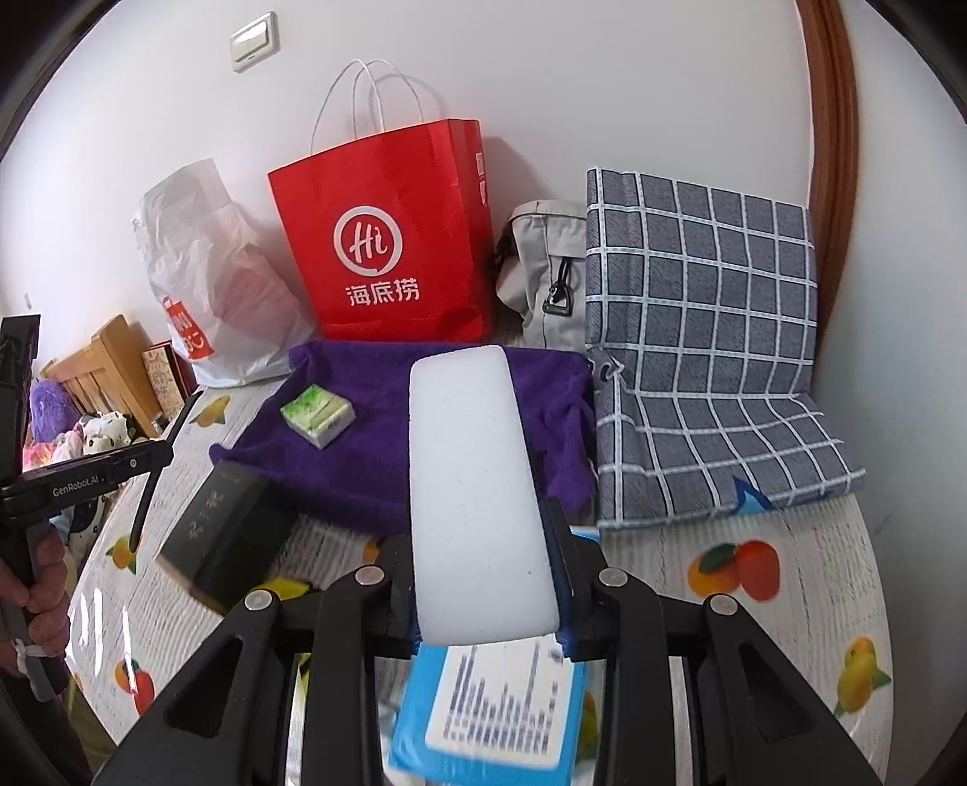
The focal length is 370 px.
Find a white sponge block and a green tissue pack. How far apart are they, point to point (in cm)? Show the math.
White sponge block: at (472, 483), depth: about 8.7 cm
Green tissue pack: at (318, 415), depth: about 35.3 cm
Difference across the image: about 17.3 cm
Depth difference = 35.3 - 8.7 = 26.6 cm
Distance = sqrt(difference across the image^2 + depth difference^2) = sqrt(17.3^2 + 26.6^2) = 31.7 cm
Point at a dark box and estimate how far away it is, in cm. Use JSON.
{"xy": [223, 532], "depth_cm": 21.7}
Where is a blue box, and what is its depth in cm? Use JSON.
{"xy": [489, 713], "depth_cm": 13.3}
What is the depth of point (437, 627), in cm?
7.0
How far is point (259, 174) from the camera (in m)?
0.404
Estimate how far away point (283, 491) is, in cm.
27.5
